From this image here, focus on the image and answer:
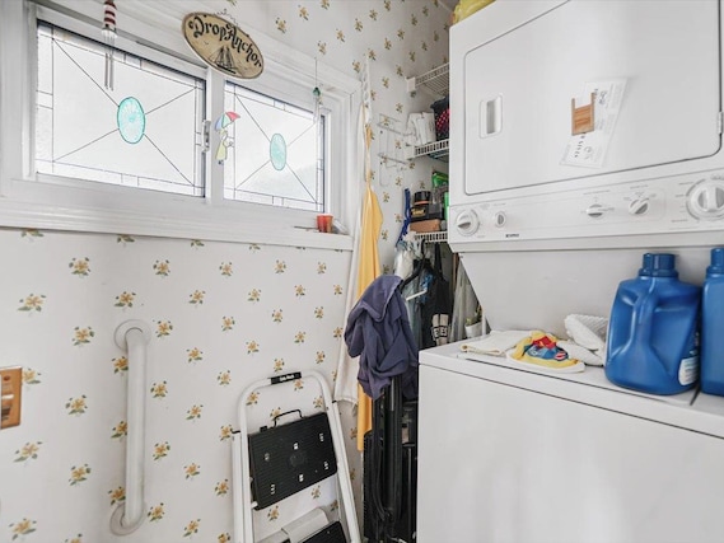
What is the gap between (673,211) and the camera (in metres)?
0.73

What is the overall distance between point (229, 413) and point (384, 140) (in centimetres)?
143

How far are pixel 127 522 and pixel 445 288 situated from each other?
1.57 meters

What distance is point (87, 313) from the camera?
1020 millimetres

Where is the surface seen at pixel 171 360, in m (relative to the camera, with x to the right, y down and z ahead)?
(-0.63, 0.29, 1.17)

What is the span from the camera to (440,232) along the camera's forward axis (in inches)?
68.4

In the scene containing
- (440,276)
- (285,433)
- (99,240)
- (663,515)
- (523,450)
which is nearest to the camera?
(663,515)

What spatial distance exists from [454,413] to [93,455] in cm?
104

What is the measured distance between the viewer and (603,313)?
95 cm

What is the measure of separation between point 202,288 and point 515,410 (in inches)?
40.7

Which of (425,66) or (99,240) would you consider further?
(425,66)

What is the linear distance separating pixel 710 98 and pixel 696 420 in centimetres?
61

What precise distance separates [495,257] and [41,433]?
1.35 metres

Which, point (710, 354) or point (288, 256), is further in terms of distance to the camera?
point (288, 256)

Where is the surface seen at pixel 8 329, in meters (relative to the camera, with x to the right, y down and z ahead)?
(-0.90, 0.15, 0.91)

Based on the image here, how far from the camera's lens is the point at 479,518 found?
2.95ft

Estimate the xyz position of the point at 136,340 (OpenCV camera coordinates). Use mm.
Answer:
(-669, 204, 1057)

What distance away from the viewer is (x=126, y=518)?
1.03 meters

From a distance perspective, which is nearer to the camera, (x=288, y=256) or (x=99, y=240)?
(x=99, y=240)

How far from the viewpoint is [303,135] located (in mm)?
1667

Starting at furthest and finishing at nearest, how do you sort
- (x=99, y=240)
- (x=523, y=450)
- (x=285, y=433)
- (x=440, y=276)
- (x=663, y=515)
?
(x=440, y=276) > (x=285, y=433) > (x=99, y=240) > (x=523, y=450) > (x=663, y=515)

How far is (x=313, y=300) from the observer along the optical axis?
1548mm

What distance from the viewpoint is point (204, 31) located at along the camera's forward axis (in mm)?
1157
